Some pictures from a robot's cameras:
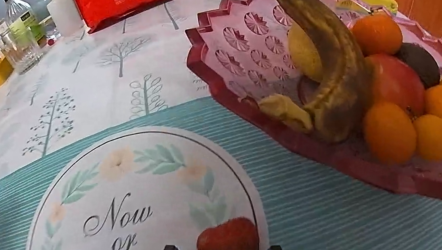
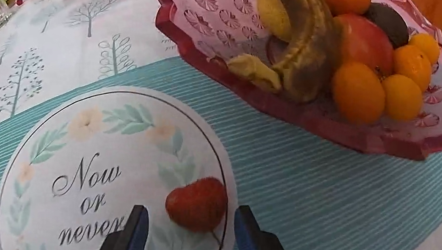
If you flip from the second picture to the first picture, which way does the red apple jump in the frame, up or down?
Down.

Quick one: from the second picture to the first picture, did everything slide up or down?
Down.

